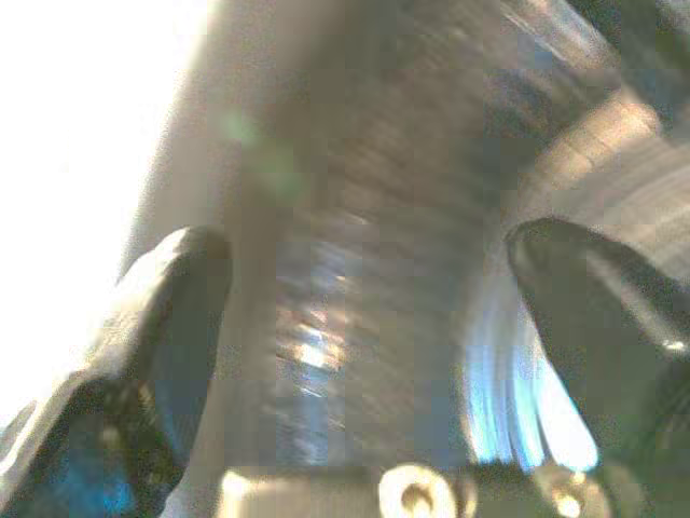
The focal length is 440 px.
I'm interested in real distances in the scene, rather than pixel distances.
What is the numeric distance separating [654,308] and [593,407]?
2.2 centimetres

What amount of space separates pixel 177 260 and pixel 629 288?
7.2 cm

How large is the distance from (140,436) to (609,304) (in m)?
0.072

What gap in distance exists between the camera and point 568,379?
0.081 m

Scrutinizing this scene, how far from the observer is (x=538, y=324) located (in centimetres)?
9.2

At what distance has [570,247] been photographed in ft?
0.258

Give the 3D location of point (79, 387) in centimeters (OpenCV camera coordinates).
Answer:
(-3.3, 1.7, 5.4)

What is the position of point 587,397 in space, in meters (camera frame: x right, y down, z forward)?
(0.042, 0.025, 0.075)

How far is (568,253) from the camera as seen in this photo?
7.9 cm

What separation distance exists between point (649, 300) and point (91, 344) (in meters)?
0.080

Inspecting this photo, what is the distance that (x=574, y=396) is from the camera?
0.078 metres

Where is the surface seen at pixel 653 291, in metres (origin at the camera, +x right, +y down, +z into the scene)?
(0.045, 0.006, 0.063)

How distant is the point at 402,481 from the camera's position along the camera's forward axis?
5.9 cm

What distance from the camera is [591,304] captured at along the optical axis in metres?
0.073

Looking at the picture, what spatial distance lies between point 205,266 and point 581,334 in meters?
0.068

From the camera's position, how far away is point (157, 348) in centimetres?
6.2

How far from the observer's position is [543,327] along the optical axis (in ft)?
0.294
